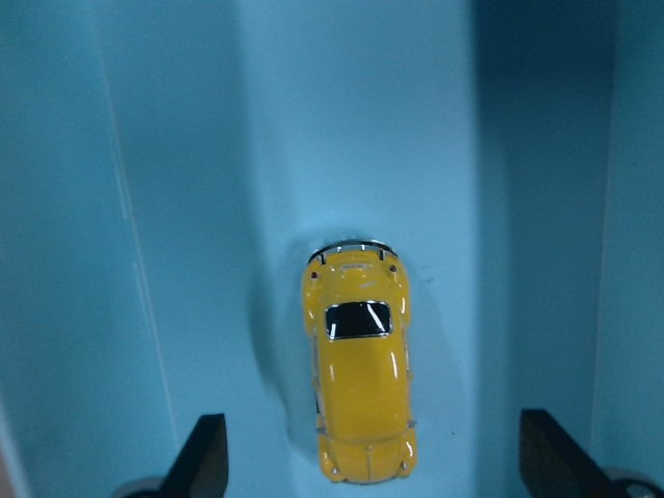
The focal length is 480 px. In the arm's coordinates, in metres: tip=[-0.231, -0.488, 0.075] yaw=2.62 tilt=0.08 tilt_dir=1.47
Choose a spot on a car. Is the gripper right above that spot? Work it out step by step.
Car: pixel (356, 289)
Spot straight below the gripper: (361, 381)
Offset right in the picture ≈ -0.002 m
Offset up in the picture ≈ 0.035 m
Picture right, in the arm's axes = (cos(yaw), sin(yaw)) = (cos(2.62), sin(2.62)) = (-0.867, 0.498)
Picture up, in the arm's axes = (-sin(yaw), cos(yaw)) = (-0.498, -0.867)
Move = offset right × picture right + offset up × picture up = -0.002 × (-0.867, 0.498) + 0.035 × (-0.498, -0.867) = (-0.016, -0.031) m
Goal = tip + move = (-0.231, -0.488) + (-0.016, -0.031) = (-0.247, -0.519) m
Distance to move = √((-0.016)² + (-0.031)²) = 0.035 m
Lined up (within 0.02 m)? 0.035 ≥ 0.02, so no
